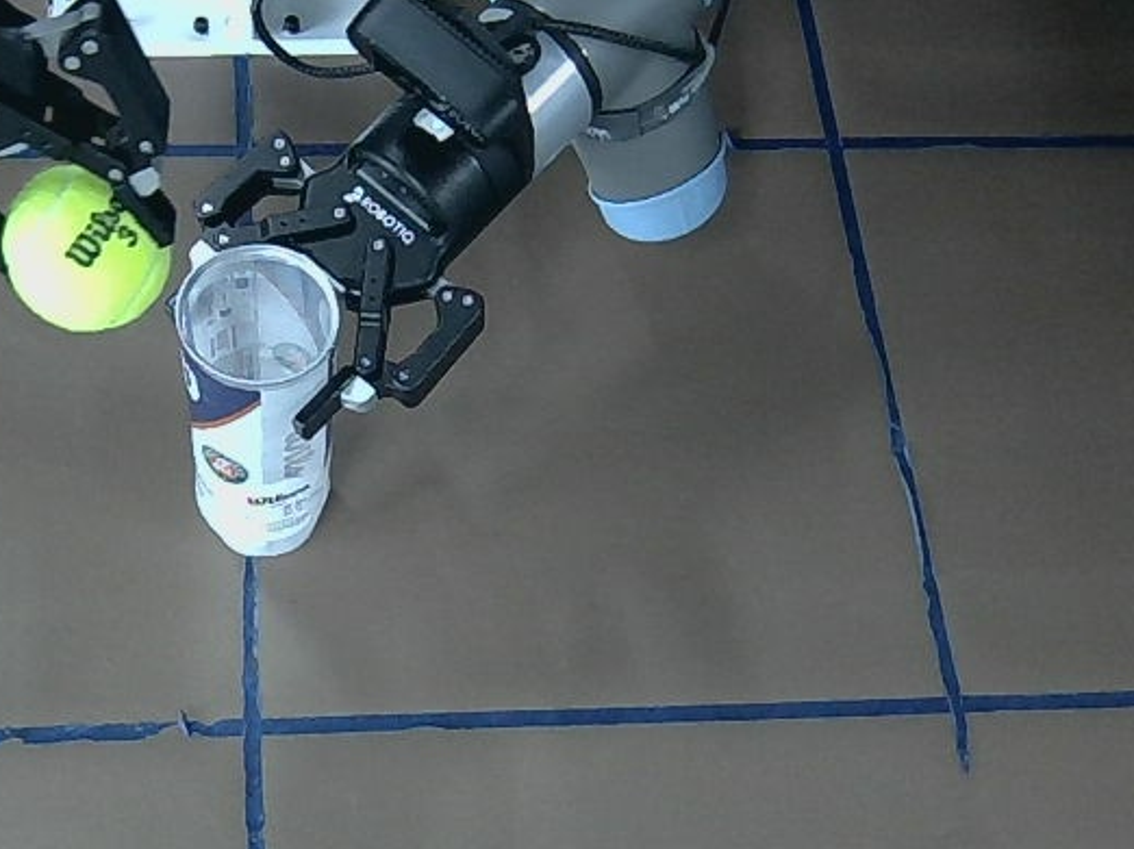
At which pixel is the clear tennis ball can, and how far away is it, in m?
(257, 326), 0.772 m
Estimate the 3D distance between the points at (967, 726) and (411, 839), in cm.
32.4
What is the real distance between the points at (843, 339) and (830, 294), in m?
0.03
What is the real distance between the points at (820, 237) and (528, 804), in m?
0.44
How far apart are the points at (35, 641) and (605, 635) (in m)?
0.33
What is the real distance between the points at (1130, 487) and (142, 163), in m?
0.66
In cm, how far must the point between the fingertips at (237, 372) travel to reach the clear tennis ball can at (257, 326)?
6.0
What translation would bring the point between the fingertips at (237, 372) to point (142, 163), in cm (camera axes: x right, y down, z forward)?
-2.8, -6.8, -12.6
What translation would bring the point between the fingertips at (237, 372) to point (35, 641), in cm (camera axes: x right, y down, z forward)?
-12.5, 13.7, 13.0
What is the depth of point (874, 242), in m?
0.99
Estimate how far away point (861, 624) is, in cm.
87.7
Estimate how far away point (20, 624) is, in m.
0.85
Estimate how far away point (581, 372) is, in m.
0.94
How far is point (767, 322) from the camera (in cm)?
96.2
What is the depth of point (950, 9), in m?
1.07
